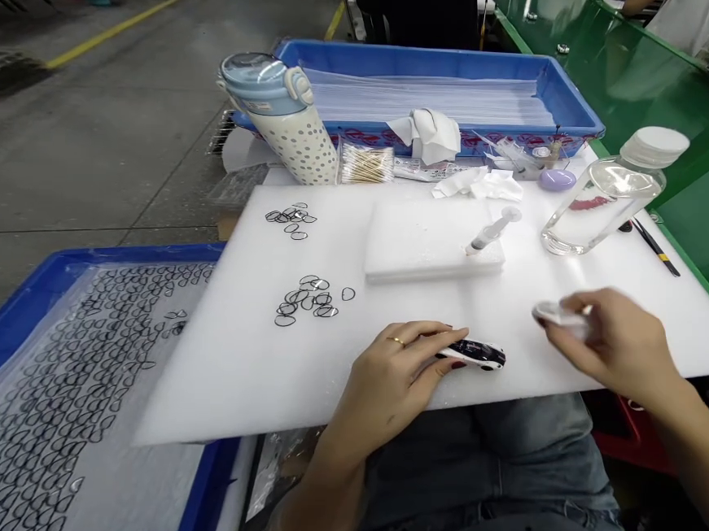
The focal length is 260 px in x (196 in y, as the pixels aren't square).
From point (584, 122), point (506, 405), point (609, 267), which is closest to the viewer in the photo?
point (609, 267)

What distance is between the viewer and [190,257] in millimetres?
704

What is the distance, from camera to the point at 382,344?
0.229 meters

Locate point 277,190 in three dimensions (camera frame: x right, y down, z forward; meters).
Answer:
(-0.097, -0.143, 0.445)

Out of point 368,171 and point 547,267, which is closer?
point 547,267

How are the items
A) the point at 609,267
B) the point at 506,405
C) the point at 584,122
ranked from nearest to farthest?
the point at 609,267 < the point at 506,405 < the point at 584,122

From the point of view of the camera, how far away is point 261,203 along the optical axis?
0.430 meters

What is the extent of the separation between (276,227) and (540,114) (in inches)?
22.56

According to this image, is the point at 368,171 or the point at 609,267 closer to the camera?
the point at 609,267

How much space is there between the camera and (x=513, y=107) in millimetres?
469

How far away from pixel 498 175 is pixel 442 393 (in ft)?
1.221

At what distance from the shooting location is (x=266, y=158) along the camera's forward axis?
0.526m

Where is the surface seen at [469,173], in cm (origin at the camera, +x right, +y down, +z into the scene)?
(15.8, -17.9, 34.5)

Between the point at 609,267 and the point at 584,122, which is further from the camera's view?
the point at 584,122

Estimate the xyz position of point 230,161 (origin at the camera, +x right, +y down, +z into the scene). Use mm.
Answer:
(-193, -238, 568)

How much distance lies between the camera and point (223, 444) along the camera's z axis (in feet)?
1.415

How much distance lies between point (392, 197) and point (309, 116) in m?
0.149

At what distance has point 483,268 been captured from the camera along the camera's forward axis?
25.2cm

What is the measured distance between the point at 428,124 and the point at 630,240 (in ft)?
1.165

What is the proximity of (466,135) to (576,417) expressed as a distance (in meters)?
0.574

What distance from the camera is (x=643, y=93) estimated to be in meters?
0.925

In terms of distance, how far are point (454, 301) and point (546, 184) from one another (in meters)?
0.284

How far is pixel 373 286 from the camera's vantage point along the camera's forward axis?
307 mm
